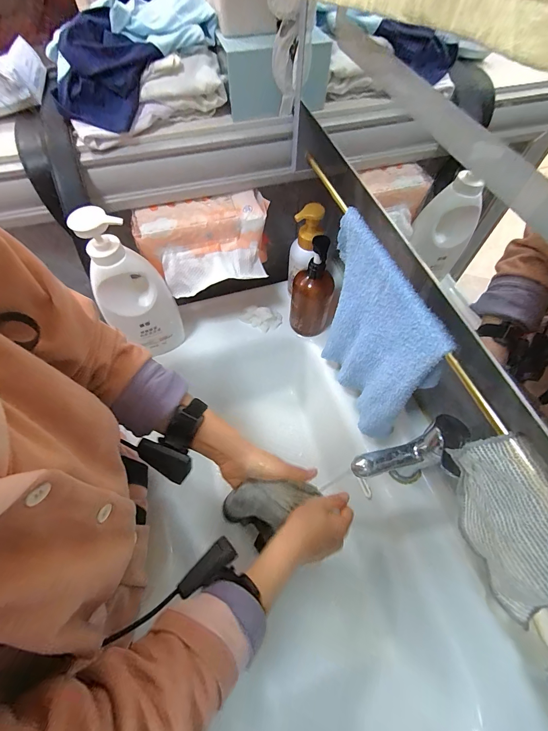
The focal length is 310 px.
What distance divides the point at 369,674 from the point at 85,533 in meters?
0.52

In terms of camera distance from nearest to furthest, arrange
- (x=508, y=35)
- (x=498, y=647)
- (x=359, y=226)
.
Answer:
(x=508, y=35)
(x=359, y=226)
(x=498, y=647)

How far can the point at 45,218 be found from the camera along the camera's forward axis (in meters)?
0.47

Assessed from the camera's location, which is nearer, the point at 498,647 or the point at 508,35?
the point at 508,35

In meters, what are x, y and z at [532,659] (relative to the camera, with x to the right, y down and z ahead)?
(0.246, 0.279, 0.305)

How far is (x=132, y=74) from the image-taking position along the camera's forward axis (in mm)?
416

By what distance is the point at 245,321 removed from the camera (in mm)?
662

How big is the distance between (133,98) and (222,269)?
0.25m

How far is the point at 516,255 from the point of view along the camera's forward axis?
46.9 centimetres

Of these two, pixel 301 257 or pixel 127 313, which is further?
pixel 301 257

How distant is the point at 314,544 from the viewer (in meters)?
0.39

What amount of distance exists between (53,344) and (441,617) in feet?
2.01

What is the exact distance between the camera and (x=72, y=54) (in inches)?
15.84

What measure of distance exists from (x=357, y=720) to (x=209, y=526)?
34.3cm

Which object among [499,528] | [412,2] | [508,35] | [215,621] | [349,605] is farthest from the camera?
[349,605]

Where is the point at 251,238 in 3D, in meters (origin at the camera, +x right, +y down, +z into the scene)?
(-0.040, -0.221, 0.540)

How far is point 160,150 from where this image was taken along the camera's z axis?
464 millimetres

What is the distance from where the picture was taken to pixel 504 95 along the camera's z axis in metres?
0.19

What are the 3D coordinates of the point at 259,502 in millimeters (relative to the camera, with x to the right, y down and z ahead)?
(-20, 179, 415)

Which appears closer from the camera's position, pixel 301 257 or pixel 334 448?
pixel 301 257

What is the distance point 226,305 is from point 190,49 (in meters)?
0.41

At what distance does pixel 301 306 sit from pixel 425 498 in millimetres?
385

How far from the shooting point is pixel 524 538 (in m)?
0.24
